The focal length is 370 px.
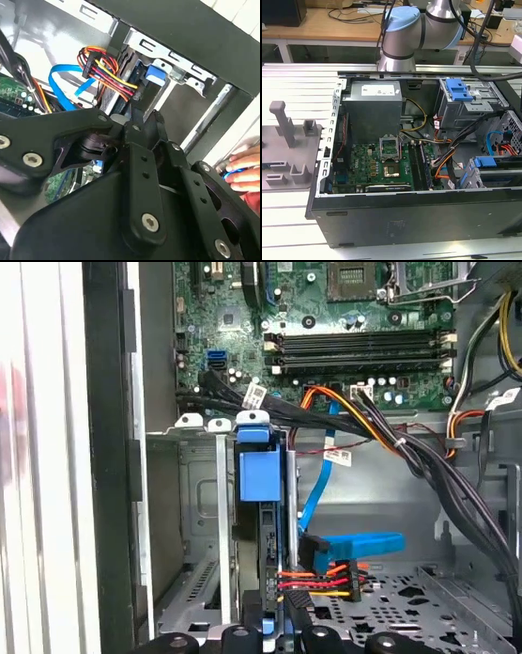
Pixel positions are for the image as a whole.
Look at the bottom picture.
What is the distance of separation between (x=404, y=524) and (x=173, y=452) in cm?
22.4

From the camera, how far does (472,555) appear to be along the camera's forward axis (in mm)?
312

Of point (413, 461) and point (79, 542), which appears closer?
point (413, 461)

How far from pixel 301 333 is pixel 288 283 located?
0.046 meters

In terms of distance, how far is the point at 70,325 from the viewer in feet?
1.191

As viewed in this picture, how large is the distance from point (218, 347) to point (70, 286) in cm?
16.8

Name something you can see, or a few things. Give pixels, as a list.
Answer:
- flat blue data cable (350,543)

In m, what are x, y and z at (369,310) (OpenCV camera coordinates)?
(0.096, -0.129, 0.331)

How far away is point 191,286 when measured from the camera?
331mm

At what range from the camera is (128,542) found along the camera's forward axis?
0.608ft

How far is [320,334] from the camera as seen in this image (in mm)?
328

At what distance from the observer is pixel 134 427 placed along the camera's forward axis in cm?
19.0

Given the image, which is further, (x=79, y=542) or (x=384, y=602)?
(x=79, y=542)

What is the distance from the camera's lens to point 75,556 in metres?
0.369

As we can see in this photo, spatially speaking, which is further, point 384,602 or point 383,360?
point 383,360

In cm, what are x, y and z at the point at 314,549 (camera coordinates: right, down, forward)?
(2.7, 4.7, 19.2)

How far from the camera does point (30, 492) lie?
37.0 cm

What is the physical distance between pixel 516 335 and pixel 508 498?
0.144m
